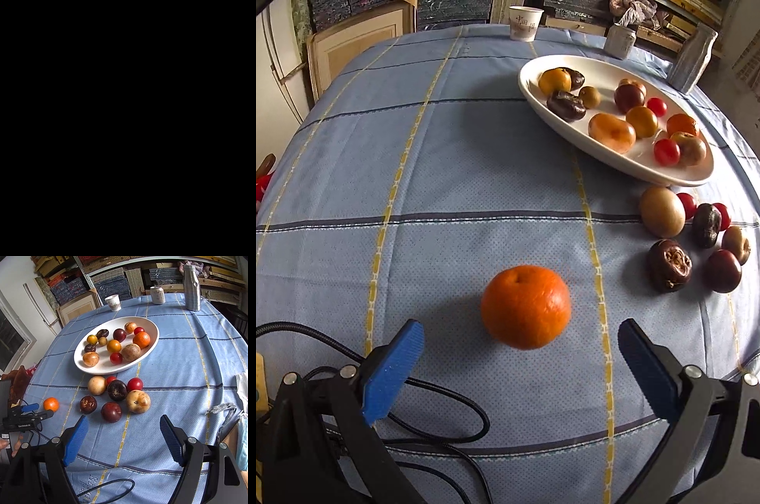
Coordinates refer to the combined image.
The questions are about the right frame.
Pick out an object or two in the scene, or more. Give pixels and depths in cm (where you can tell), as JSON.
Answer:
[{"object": "orange", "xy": [525, 306], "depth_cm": 10.5}, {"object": "cable", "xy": [451, 392]}, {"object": "white oval plate", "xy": [608, 149], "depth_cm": 15.8}]

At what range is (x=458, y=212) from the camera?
173 mm

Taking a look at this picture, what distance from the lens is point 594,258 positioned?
16.5 centimetres

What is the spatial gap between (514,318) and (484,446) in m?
0.091

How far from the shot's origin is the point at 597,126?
172mm

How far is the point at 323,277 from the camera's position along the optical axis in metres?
0.142

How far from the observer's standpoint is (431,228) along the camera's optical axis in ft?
0.547

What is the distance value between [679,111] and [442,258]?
373 mm

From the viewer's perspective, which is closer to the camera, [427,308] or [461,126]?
[427,308]

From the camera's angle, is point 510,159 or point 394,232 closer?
point 394,232

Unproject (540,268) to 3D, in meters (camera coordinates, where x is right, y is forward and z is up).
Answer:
(0.016, 0.119, -0.008)

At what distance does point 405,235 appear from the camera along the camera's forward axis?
0.533 feet

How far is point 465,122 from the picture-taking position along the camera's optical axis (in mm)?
216

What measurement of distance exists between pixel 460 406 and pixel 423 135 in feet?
0.758

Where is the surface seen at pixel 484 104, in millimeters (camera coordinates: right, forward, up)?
(-29, 232, 167)

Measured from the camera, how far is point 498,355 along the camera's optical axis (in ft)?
0.443

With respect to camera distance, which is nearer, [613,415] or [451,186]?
[613,415]

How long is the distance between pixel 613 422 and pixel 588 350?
5.7 cm
